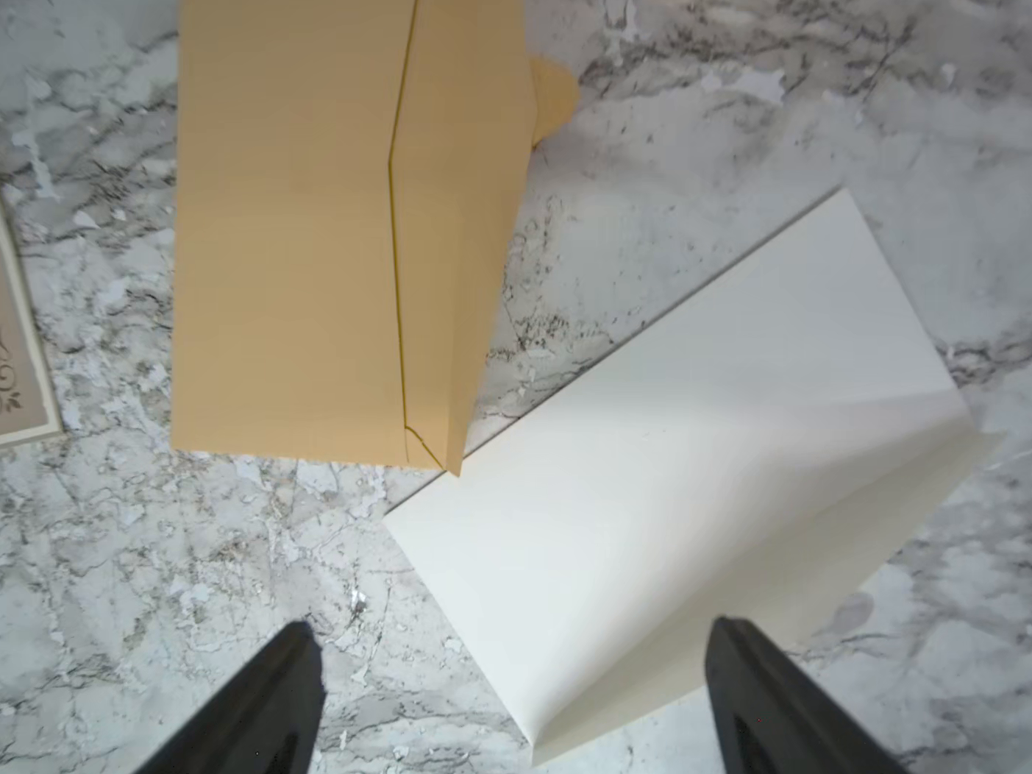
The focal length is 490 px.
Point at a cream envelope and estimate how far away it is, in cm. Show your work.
Pixel: (674, 470)
Endpoints: (476, 661), (929, 337)
Size in pixels = √((929 − 476)² + (661 − 337)²) = 557 px
Real size ≈ 22.1 cm
Depth = focal length × real size / size in pixels = 490 × 22.1 / 557 = 19.4 cm
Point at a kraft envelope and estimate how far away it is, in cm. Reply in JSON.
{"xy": [291, 203], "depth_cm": 19.1}
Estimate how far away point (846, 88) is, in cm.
19.3
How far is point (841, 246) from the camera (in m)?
0.196
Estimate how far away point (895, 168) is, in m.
0.195
